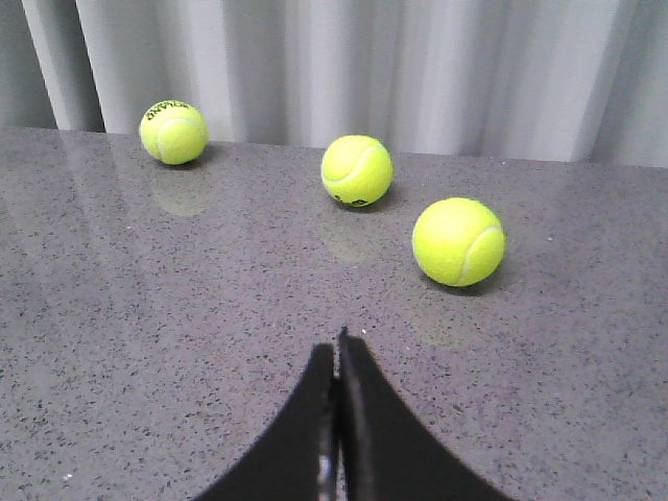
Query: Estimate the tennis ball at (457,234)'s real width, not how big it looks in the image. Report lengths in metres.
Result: 0.065m
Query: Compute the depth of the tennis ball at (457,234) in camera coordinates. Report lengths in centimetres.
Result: 36.0cm
